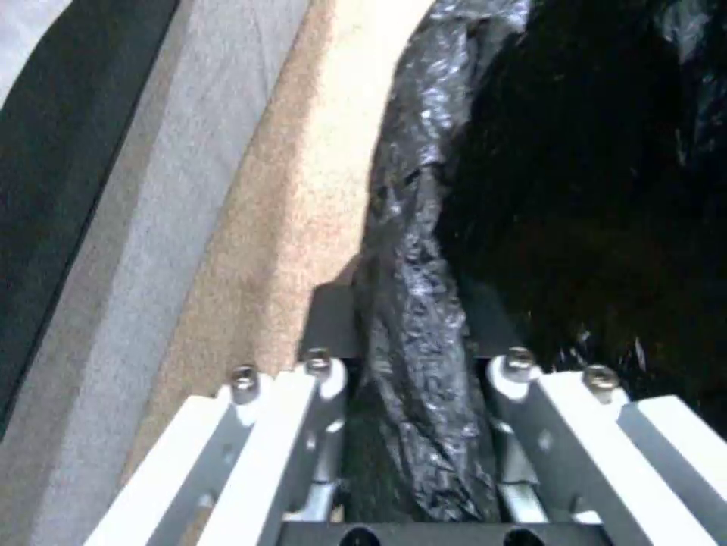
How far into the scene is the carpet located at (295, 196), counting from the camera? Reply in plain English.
17 inches from the camera.

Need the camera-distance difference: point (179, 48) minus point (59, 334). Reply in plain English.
2 inches farther.

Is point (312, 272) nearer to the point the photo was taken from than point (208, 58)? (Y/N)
N

